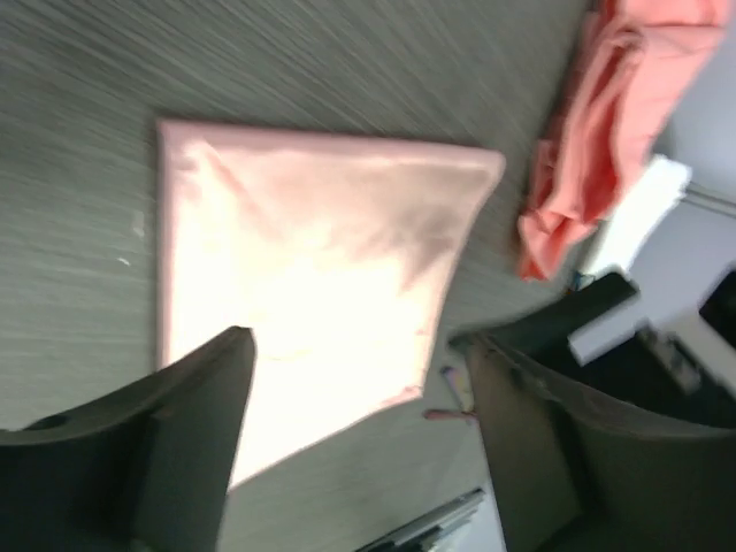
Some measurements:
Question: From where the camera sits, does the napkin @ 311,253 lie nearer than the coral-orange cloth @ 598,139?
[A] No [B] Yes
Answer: [B] Yes

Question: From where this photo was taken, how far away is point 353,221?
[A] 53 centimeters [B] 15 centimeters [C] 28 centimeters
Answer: [C] 28 centimeters

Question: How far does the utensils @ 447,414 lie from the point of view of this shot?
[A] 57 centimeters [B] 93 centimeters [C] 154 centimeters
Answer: [A] 57 centimeters

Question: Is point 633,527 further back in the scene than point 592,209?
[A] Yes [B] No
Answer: [B] No

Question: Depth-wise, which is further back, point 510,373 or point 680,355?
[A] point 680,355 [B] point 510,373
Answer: [A] point 680,355

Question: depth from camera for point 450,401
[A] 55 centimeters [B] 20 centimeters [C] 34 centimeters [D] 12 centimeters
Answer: [A] 55 centimeters

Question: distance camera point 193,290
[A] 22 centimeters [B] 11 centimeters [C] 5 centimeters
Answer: [A] 22 centimeters

